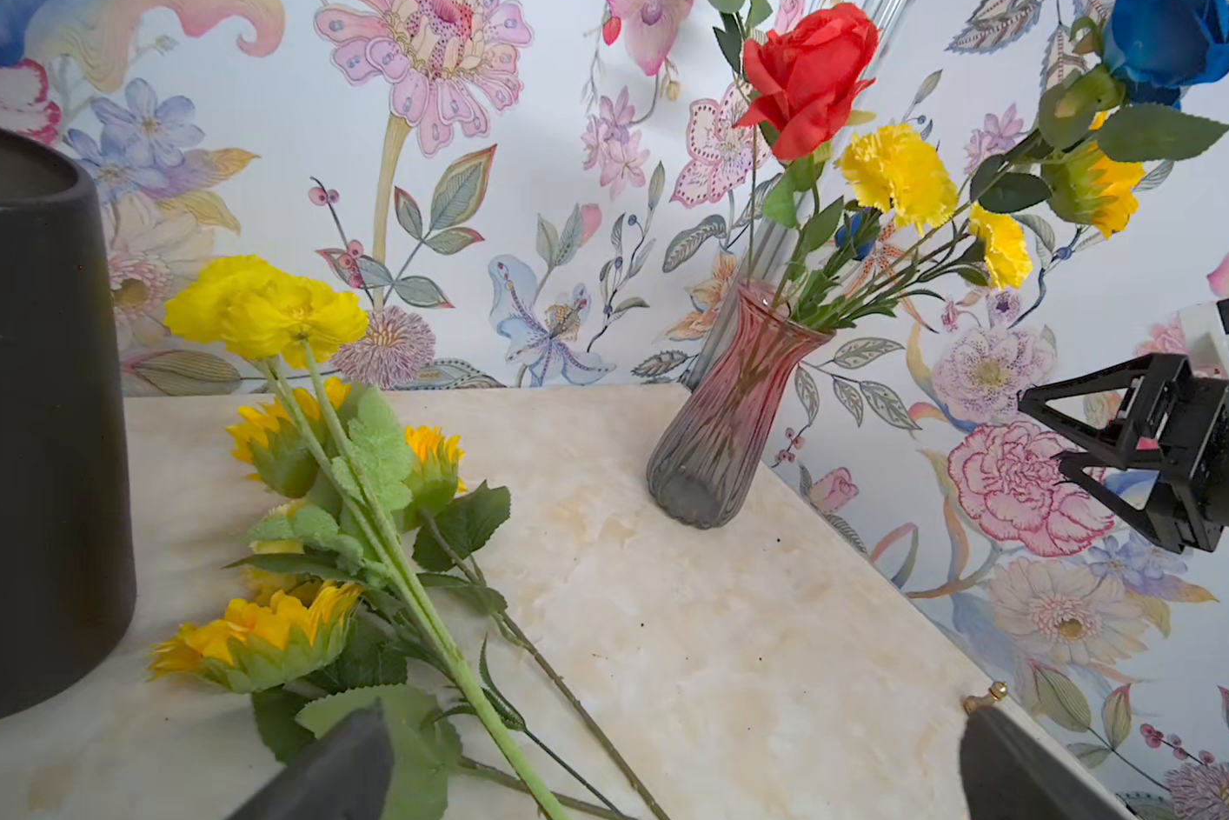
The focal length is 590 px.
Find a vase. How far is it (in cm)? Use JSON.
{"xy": [705, 459], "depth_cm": 54.4}
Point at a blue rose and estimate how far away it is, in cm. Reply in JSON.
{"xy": [1174, 43], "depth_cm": 26.5}
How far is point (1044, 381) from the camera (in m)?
0.617
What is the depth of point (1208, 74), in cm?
26.6
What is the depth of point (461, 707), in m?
0.312
